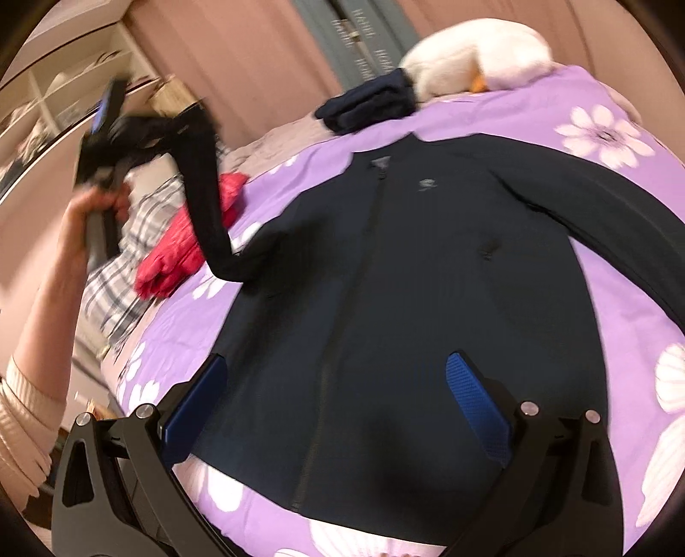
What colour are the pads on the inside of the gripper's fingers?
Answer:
Blue
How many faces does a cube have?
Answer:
Six
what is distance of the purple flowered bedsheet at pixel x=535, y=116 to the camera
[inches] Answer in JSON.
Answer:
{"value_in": 15.1}
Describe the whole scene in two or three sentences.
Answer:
A dark zip-up jacket is spread out on a bed with a flowered sheet, while a hand on the left holds a black gripper device that seems to be lifting one of its sleeves. A folded dark cloth and a white plush item lie near the far side of the bed, with a red padded item and checked fabric to the left. Curtains hang behind the bed, and there are shelves at the upper left.
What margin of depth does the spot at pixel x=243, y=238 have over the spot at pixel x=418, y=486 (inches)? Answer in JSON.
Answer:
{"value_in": 22.1}
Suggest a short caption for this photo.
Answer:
Dark jacket laid out on a bed
